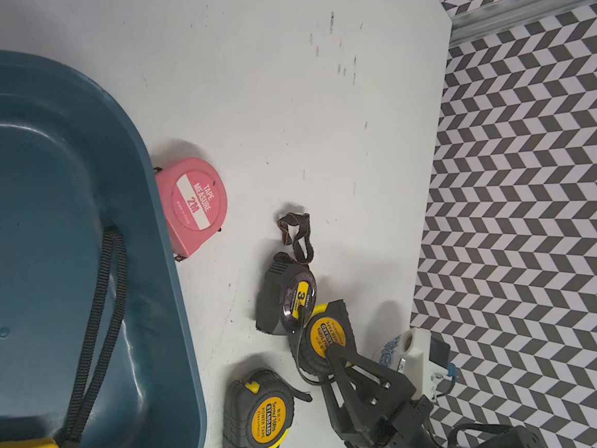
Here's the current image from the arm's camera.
1. From the spot at pixel [355, 417], how far is the spot at pixel [576, 367] in m? Round it. Use a full sentence.
The actual distance between the spot at pixel [355, 417] and the spot at pixel [576, 367] is close to 0.47 m.
2. What's the z-distance of the spot at pixel [542, 228] from the camera in m? Round it. Use a full sentence.
From the viewpoint of this photo, the spot at pixel [542, 228] is 0.63 m away.
3. Estimate the real-world distance between the spot at pixel [144, 329] and the spot at pixel [542, 228]. (in m) Round it. Use a full sentence.
Going straight from the spot at pixel [144, 329] to the spot at pixel [542, 228] covers 0.65 m.
